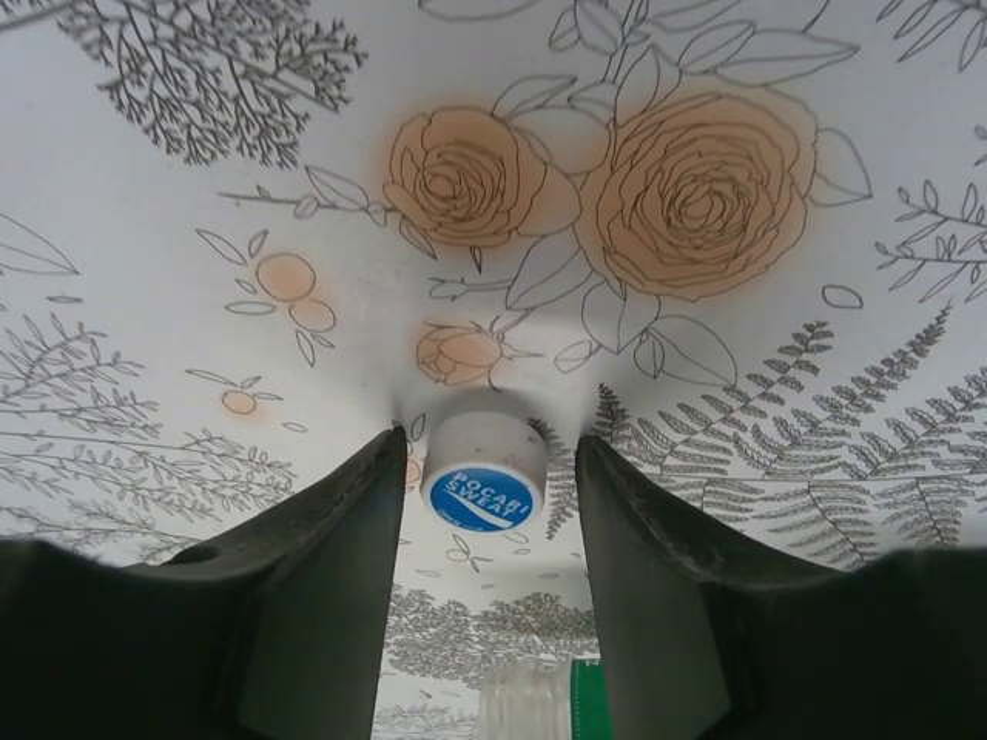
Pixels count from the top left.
**Question:** Where along the depth axis is the blue-topped cap at (x=483, y=491), counting from the camera? Reply in plain English.
**Answer:** It's 14 cm away.

